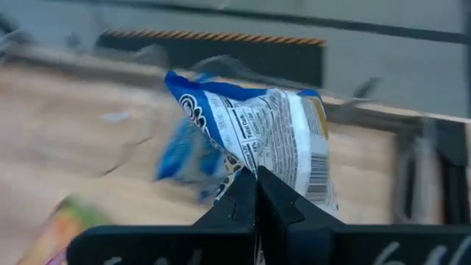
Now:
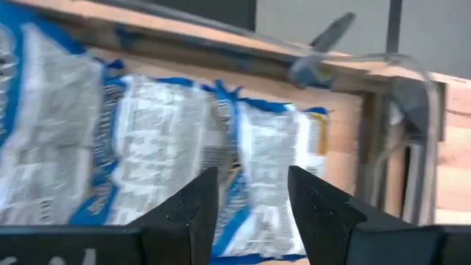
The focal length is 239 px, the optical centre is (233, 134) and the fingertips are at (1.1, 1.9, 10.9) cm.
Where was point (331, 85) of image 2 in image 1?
[366, 123]
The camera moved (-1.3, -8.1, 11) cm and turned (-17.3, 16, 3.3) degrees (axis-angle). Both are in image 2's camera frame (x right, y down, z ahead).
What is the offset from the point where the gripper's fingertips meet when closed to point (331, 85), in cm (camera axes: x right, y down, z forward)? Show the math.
Match in image 1: (366, 123)
Lens distortion: small
Without the rotation = (366, 123) rotated by (17.3, -16, -3.3) degrees = (291, 47)
Parallax in x = 291 - 331 = -40 px
Pixels from centre = 291 - 233 = 58 px
Depth = (focal length * move right - pixels from centre * move ahead) / parallax = (239 * (-1.3) - 58 * 11) / (-40) = (-310.7 - 638) / (-40) = -948.7 / (-40) = 23.7 cm
Right of the camera = (x - centre x) * depth / focal length = (331 - 233) * 23.7 / 239 = 9.7 cm
Down from the camera = (y - centre y) * depth / focal length = (85 - 134) * 23.7 / 239 = -4.9 cm
Offset = (right, down, depth) - fingertips = (9.7, -4.9, 23.7) - (1.1, 1.9, 10.9) = (8.6, -6.8, 12.8) cm
Would the fingertips close on that exact spot? no
